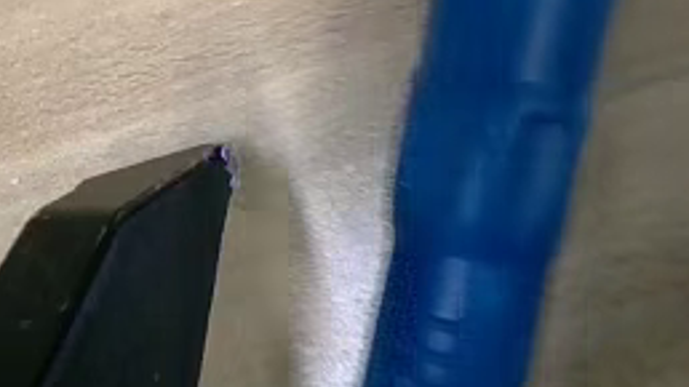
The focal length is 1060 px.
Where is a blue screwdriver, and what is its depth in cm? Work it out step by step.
Pixel: (519, 30)
Edge pixels: (400, 137), (576, 170)
Size in pixels = sqrt((576 - 400)**2 + (170 - 137)**2) = 179 px
Physical size ~ 1.6 cm
Distance = focal length * physical size / size in pixels = 1060 * 1.6 / 179 = 9.5 cm
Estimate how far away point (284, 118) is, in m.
0.111
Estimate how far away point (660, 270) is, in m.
0.108
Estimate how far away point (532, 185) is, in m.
0.091
